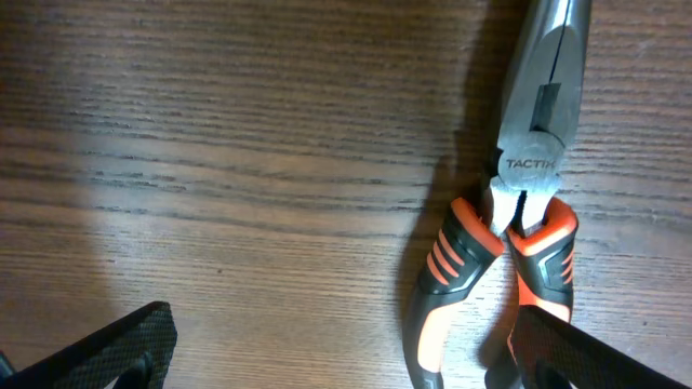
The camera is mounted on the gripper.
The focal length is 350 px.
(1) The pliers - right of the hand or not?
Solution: Yes
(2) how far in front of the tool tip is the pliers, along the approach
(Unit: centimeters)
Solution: Approx. 1.4 cm
